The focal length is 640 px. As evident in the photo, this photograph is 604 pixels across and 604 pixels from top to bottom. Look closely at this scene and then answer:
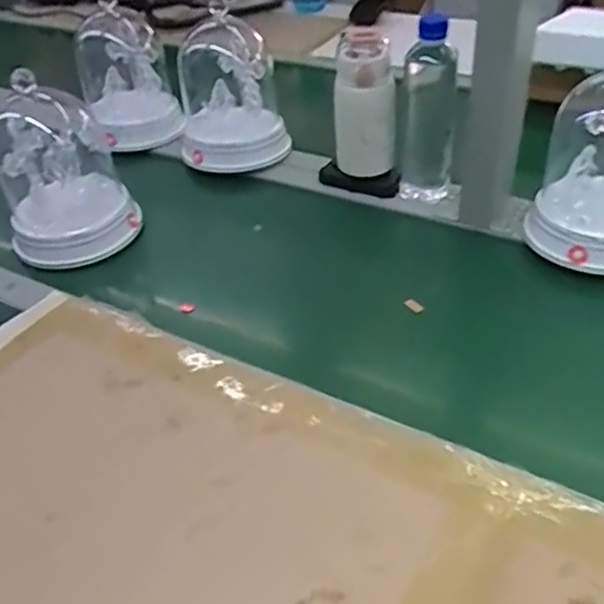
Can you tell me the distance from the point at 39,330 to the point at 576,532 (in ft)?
1.735

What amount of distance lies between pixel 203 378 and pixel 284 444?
0.108 meters

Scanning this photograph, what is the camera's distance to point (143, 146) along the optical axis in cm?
97.5

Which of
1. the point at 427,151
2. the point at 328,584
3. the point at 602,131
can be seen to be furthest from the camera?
the point at 427,151

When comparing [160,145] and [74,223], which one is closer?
[74,223]

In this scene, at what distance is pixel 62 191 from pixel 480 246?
53.0 centimetres

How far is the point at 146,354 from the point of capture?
0.609 m

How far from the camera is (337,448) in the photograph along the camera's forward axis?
20.02 inches

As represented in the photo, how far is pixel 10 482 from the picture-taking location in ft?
1.895

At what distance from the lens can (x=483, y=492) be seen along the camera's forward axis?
1.556ft

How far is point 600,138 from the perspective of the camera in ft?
2.234

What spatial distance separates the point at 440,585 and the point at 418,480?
0.256 ft

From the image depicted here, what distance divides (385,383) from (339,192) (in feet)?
1.333

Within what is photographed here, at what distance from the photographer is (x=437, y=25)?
0.673 metres

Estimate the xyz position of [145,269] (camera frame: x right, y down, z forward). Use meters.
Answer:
(-0.204, -0.042, 0.838)

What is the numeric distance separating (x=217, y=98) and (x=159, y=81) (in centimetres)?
10.5

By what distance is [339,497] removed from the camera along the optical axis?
1.584 ft

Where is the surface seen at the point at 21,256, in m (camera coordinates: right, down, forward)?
(-0.323, -0.052, 0.744)

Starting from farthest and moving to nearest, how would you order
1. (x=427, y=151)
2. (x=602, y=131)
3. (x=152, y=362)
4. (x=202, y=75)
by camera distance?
(x=202, y=75), (x=427, y=151), (x=602, y=131), (x=152, y=362)

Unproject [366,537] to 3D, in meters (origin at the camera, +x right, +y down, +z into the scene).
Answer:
(0.046, 0.169, 0.459)

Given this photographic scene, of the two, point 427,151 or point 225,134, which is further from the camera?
point 225,134

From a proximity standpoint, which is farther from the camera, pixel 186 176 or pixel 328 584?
pixel 186 176

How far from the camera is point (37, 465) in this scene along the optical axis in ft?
1.927
